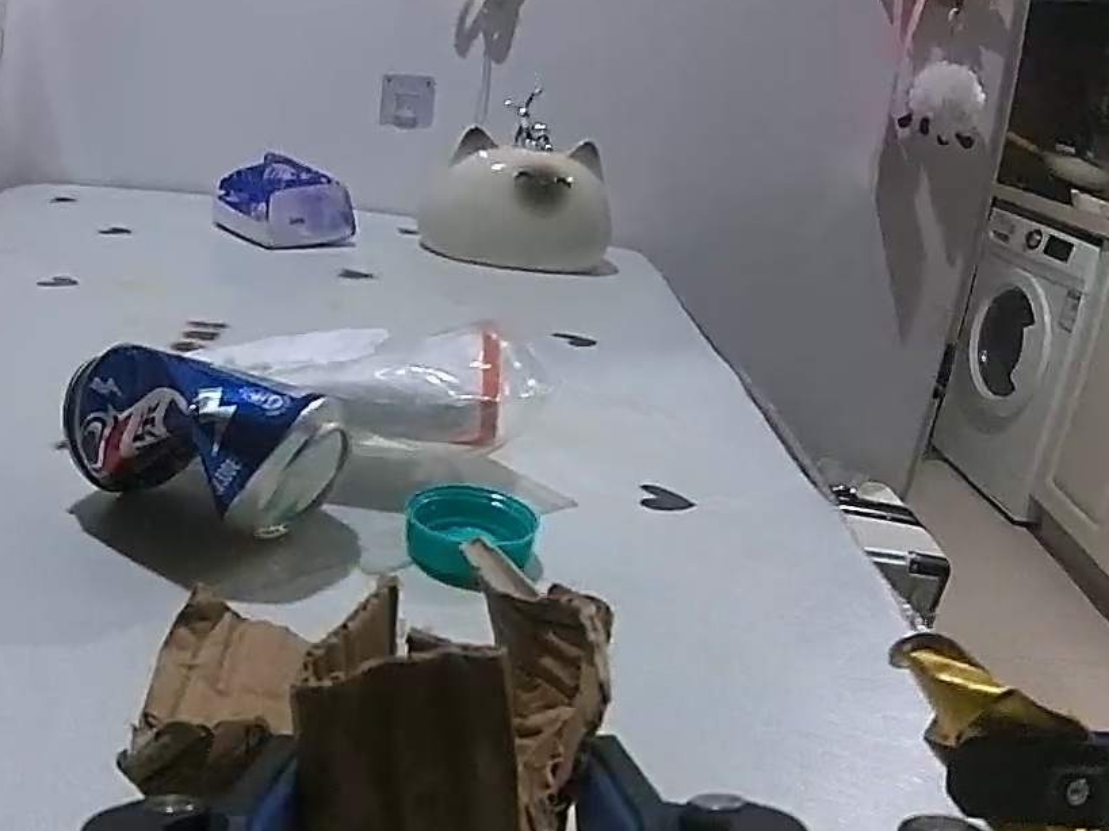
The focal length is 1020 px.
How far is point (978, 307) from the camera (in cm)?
278.9
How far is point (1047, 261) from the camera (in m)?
2.434
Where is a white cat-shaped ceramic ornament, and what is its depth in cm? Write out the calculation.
Position in the image: (527, 207)
Endpoints: (446, 169), (607, 196)
Span in the image = √((607 - 446)² + (196 - 169)²) = 163 px
Physical span ≈ 14.7 cm
Depth = focal length · physical span / span in the image = 1020 · 14.7 / 163 = 92.0 cm
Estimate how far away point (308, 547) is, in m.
0.376
